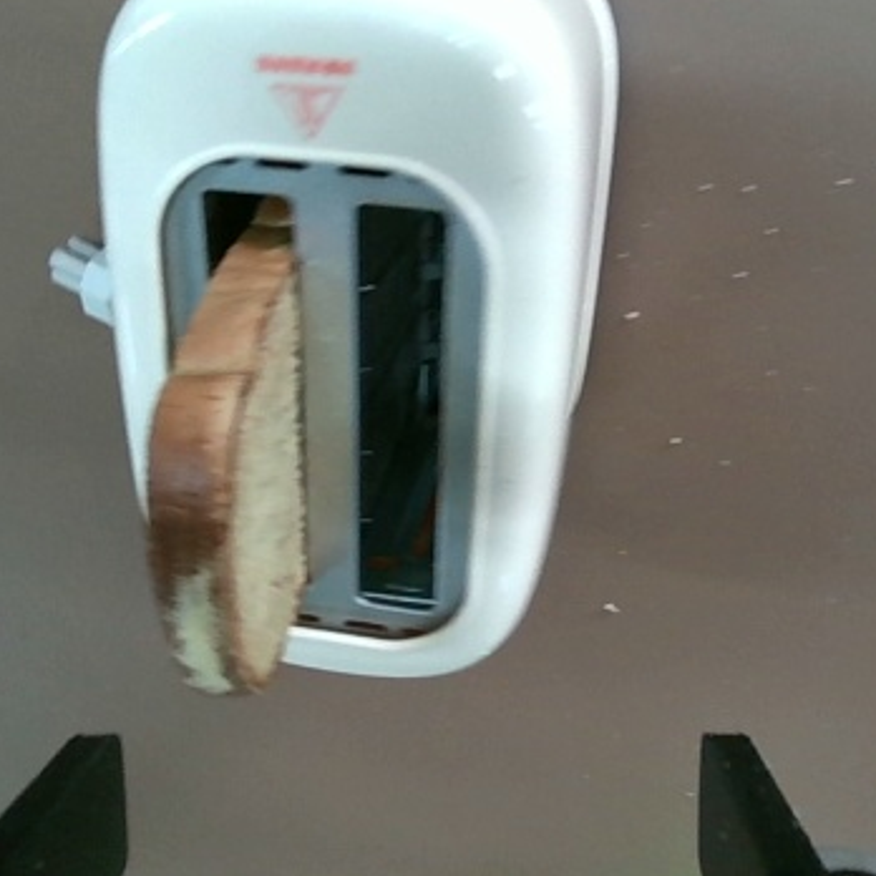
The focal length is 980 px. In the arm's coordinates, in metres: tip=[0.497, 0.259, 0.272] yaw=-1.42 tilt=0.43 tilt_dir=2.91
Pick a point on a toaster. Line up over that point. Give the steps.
Toaster: at (398, 71)
Where the gripper would land: (507, 416)
Error right in the picture: about -0.026 m
Error up in the picture: about 0.091 m
Picture right, in the arm's axes = (cos(yaw), sin(yaw)) = (cos(-1.42), sin(-1.42)) = (0.150, -0.989)
Picture up, in the arm's axes = (-sin(yaw), cos(yaw)) = (0.989, 0.150)
Move = error right * picture right + error up * picture up = -0.026 * (0.150, -0.989) + 0.091 * (0.989, 0.150) = (0.086, 0.039) m
Goal = tip + move = (0.497, 0.259) + (0.086, 0.039) = (0.583, 0.298) m
Distance to move = sqrt(0.086^2 + 0.039^2) = 0.094 m
Lined up before moving (within 0.02 m)? 0.094 >= 0.02, so no
